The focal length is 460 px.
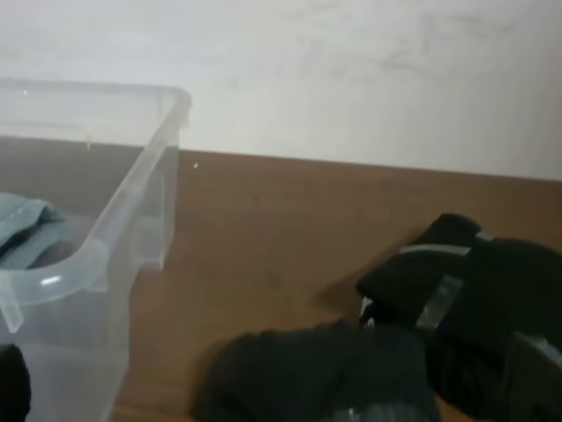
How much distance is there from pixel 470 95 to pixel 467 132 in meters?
0.05

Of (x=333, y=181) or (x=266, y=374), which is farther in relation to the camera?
(x=333, y=181)

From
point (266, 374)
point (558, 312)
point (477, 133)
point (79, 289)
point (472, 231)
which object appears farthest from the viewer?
point (477, 133)

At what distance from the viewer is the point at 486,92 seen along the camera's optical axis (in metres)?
0.57

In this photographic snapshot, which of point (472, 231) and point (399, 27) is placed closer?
point (472, 231)

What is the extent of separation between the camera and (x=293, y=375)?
0.26 metres

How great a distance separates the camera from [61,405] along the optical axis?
0.23m

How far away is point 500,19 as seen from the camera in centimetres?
52.8

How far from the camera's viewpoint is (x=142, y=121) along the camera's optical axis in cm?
39.1

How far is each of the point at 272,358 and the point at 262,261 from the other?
15.7 cm

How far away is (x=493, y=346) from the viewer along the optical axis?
28.5cm

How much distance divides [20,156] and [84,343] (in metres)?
0.28

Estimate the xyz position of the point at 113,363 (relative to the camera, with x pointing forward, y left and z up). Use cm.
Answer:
(26.4, 9.8, -8.9)

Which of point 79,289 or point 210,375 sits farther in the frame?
point 210,375

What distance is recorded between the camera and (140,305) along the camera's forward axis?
0.35 meters

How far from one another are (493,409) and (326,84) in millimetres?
406

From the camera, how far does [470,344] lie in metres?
0.29

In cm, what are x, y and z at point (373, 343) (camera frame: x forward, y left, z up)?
(28.1, -5.4, -7.9)

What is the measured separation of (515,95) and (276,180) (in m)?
0.31

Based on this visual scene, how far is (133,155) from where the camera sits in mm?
408

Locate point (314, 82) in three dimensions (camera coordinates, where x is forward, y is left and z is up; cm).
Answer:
(57.3, -4.1, 16.0)

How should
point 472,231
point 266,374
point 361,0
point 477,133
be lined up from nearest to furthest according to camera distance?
point 266,374 → point 472,231 → point 361,0 → point 477,133

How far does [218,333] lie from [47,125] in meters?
0.24
